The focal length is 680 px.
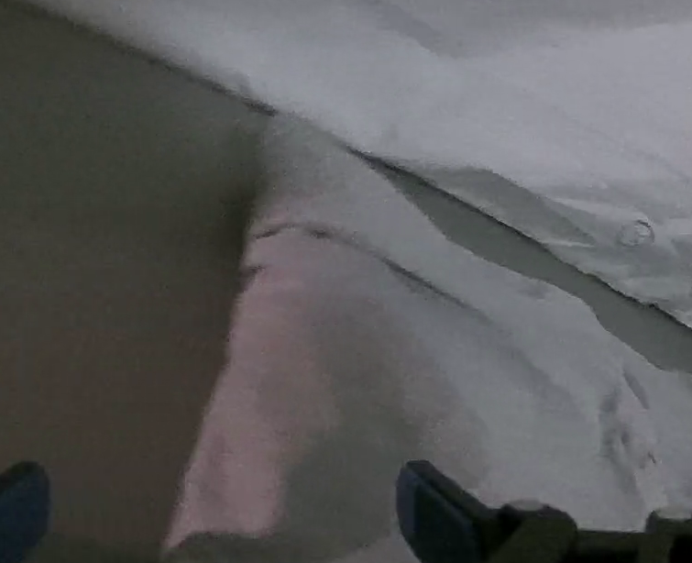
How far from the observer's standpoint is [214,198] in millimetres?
295

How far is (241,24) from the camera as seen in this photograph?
35.4 cm

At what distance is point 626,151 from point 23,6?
14.81 inches

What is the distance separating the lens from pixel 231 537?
16.8cm

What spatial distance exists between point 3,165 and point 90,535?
0.151m

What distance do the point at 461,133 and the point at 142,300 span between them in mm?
244

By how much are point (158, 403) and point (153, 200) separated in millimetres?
103

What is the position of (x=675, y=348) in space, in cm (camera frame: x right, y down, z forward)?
(26.1, 5.0, 49.0)

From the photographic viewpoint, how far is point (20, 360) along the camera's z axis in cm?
17.9

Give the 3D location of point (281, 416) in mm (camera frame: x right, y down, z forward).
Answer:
(-19, 41, 206)

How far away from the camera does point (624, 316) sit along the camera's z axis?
1.552ft

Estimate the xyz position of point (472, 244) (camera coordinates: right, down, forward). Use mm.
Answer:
(77, -22, 407)

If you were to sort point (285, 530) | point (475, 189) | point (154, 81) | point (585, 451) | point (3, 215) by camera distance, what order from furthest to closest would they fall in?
point (475, 189) → point (154, 81) → point (585, 451) → point (3, 215) → point (285, 530)

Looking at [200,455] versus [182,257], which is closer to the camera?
[200,455]

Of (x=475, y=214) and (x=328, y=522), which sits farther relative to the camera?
(x=475, y=214)

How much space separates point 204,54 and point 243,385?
0.738 feet

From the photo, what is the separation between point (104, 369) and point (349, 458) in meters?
0.080

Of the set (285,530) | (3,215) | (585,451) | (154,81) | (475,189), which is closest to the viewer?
(285,530)

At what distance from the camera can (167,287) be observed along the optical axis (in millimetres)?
238

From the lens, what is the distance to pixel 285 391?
0.699ft

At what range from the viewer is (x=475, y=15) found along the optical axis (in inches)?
14.06

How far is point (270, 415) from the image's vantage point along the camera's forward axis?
0.671 feet

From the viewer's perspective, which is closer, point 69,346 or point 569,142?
point 69,346
